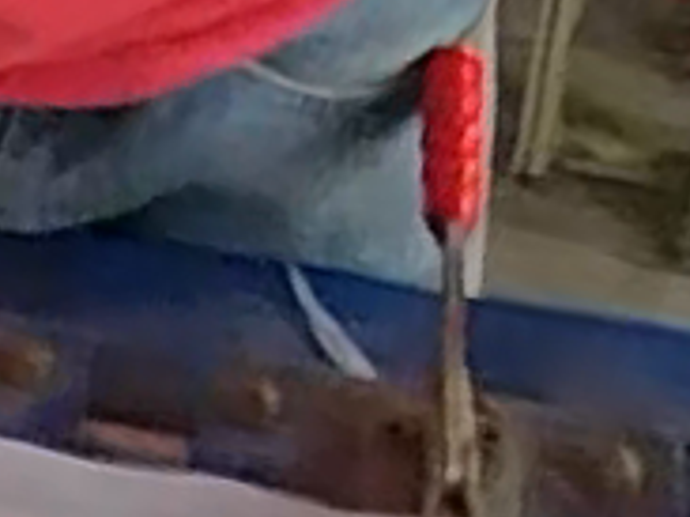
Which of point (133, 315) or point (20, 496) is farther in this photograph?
point (133, 315)

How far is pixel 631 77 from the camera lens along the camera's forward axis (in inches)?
65.18

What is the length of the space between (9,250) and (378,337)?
0.406 ft

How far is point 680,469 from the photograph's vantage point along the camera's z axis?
660 mm

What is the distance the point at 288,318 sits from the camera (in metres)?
0.698

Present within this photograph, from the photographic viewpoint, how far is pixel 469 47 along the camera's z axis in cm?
70.1

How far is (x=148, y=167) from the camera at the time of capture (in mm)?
706

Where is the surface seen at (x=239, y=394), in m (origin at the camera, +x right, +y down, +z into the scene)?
(-0.033, 0.043, 0.685)

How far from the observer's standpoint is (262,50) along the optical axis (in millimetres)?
660

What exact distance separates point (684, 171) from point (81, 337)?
99.6 cm

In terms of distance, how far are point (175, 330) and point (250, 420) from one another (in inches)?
1.55

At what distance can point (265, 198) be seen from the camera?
707 mm

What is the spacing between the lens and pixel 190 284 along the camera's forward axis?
69.9cm

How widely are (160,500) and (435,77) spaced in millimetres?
170

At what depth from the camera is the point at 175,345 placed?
2.264 feet

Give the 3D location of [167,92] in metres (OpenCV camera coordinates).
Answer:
(-0.055, -0.051, 0.667)

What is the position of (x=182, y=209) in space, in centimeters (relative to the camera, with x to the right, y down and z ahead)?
(-5.3, -1.6, 70.8)

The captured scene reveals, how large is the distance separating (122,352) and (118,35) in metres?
0.107

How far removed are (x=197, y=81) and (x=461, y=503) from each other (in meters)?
0.163
